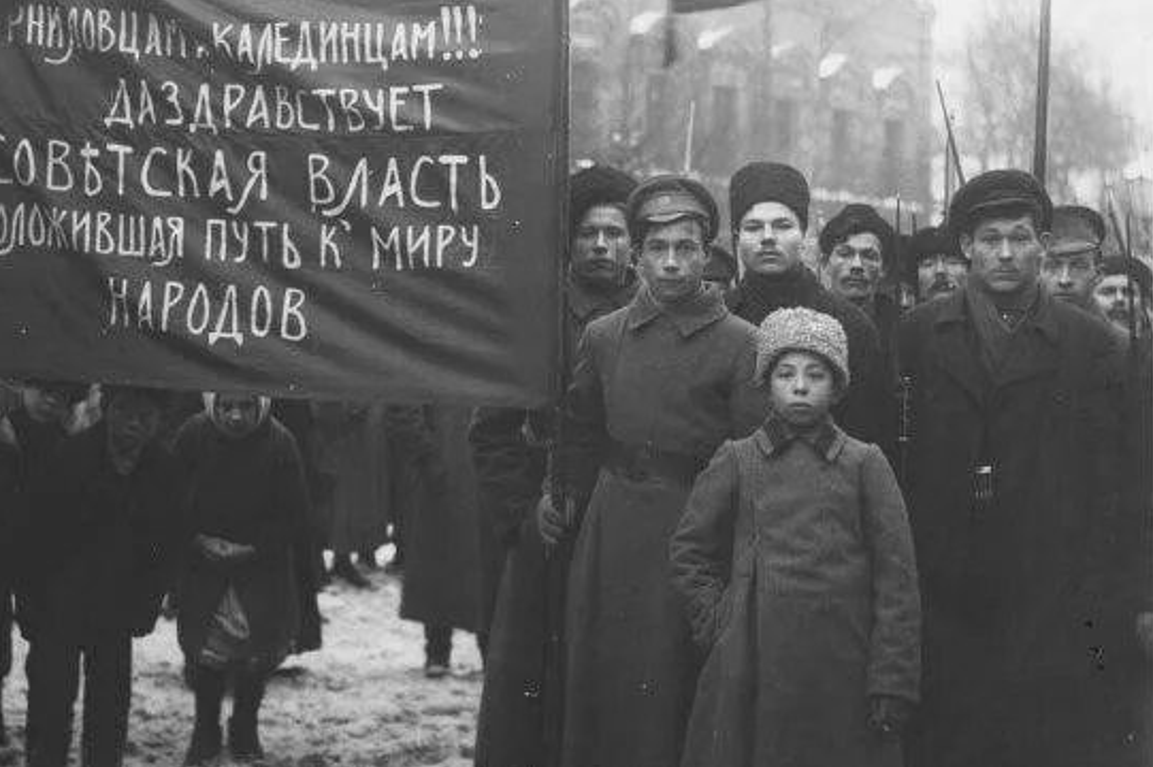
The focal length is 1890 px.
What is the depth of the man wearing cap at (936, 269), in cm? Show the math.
Opposite edges: (932, 226), (931, 300)
True size ≈ 32.1 cm
Size in the image = √((932 - 931)² + (300 - 226)²) = 74 px
Depth = focal length · true size / size in the image = 1890 · 32.1 / 74 = 819.9 cm
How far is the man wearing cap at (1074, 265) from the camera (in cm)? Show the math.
Opposite edges: (1080, 205), (1071, 303)
True size ≈ 37.0 cm
Size in the image = √((1080 - 1071)² + (303 - 205)²) = 98 px
Depth = focal length · true size / size in the image = 1890 · 37.0 / 98 = 713.6 cm
